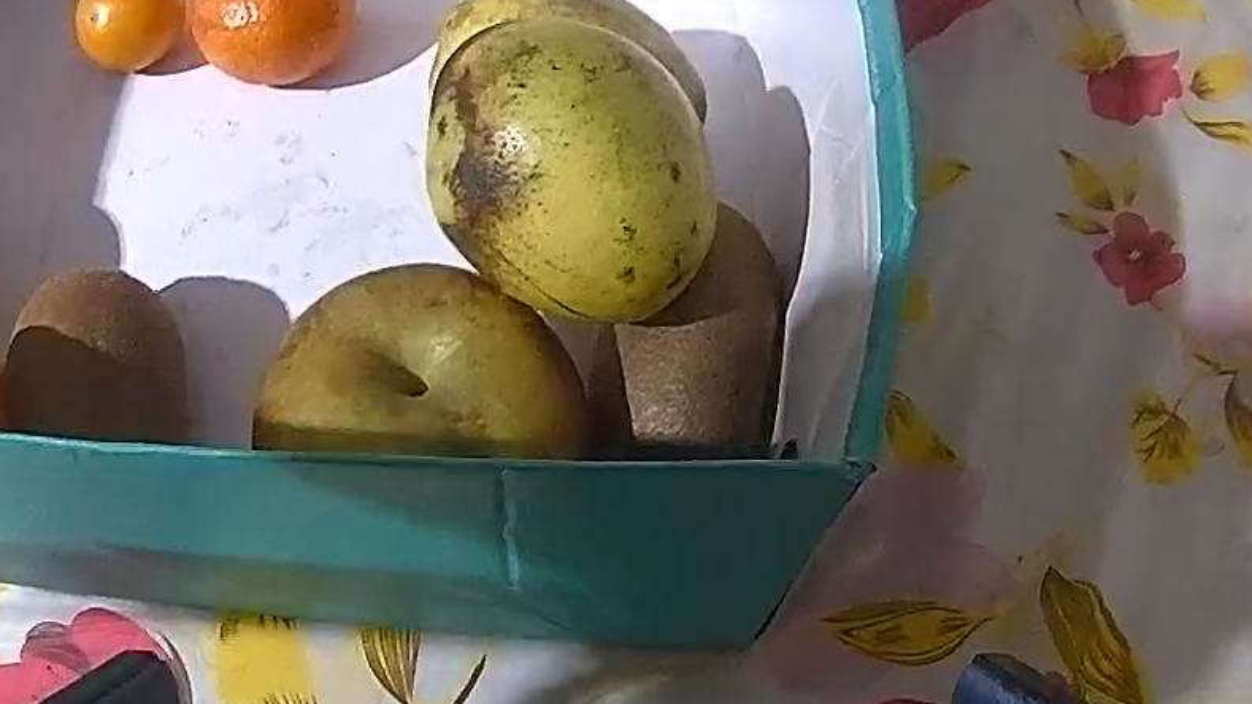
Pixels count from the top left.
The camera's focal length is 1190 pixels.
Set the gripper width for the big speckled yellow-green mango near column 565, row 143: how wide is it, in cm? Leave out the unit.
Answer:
5.4
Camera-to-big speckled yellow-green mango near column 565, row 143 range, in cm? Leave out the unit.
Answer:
21.2
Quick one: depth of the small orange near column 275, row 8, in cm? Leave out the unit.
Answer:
30.4
